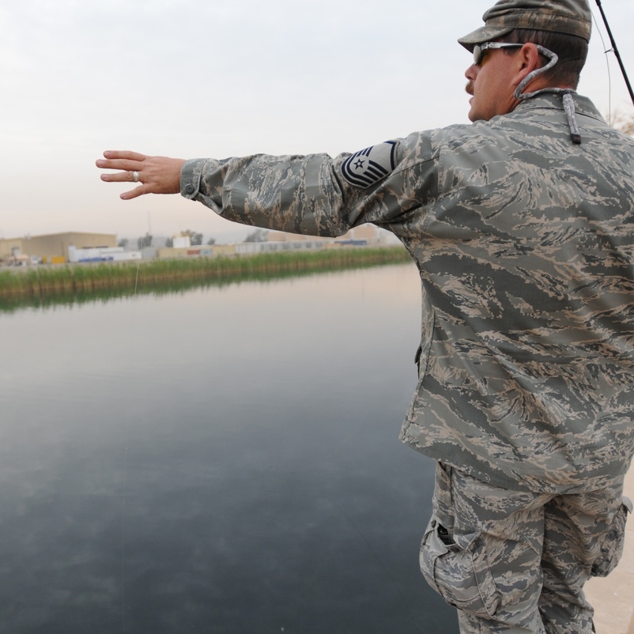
Prompt: Looking at the picture, what's the actual width of the jacket sleeve at (317, 187)?
Response: About 0.15 metres, judging by the image.

Prompt: wondering how long the cargo pocket at (459, 570) is
Response: Roughly 0.22 metres.

